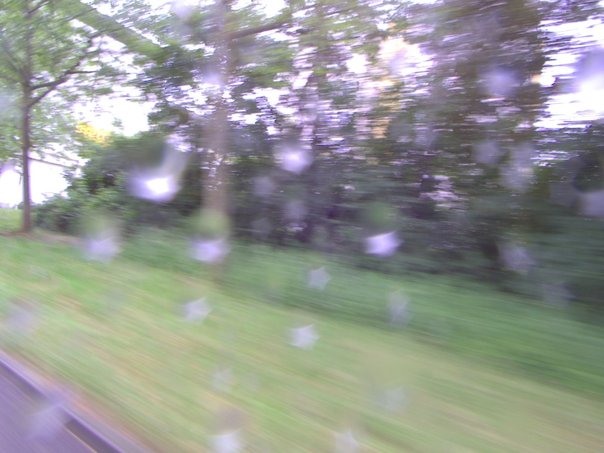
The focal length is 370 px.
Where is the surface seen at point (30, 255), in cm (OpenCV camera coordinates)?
(-610, 65, 878)

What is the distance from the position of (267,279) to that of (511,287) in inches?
234

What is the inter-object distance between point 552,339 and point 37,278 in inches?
296

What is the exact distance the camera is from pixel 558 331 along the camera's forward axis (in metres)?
4.63

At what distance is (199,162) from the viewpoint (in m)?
15.6

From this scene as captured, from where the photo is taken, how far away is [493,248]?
1164 cm

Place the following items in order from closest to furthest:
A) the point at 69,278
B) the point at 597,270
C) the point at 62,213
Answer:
the point at 597,270, the point at 69,278, the point at 62,213

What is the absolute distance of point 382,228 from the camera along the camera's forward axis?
31.3 ft

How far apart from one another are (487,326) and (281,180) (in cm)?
842

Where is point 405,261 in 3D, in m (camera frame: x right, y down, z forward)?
(2.56, 0.83, 9.06)

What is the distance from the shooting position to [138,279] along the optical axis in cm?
676

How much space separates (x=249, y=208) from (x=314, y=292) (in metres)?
6.99

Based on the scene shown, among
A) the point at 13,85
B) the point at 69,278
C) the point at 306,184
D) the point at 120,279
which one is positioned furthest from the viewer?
the point at 13,85

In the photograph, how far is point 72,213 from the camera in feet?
56.3

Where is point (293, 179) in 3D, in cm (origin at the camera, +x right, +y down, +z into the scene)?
(-27, -147, 1239)

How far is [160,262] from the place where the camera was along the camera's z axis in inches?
357

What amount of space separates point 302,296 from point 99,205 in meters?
14.6

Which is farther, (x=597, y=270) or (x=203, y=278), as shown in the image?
(x=203, y=278)

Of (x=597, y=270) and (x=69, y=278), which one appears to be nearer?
(x=597, y=270)

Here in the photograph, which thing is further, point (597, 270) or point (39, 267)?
point (39, 267)

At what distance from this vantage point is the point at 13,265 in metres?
7.07

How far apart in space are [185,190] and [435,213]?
10361mm

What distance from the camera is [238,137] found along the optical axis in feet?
41.3
